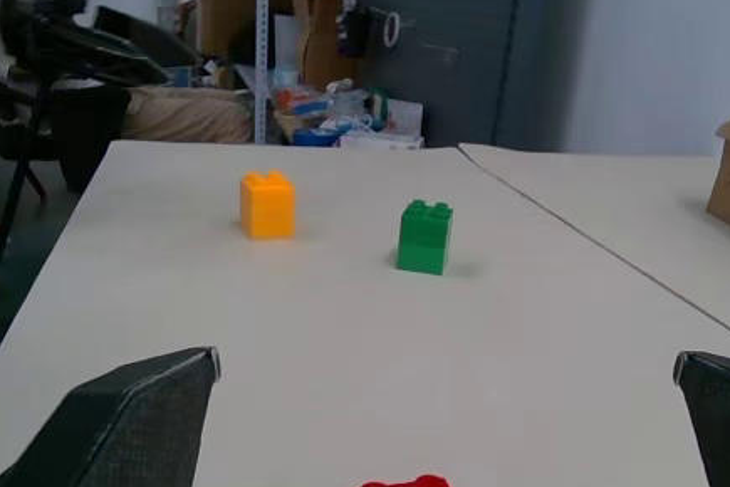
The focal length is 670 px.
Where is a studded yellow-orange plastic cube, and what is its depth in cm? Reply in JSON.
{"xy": [269, 195], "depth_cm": 44.8}
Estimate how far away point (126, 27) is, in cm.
43.0
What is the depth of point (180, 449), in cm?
8.6
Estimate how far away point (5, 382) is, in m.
0.280
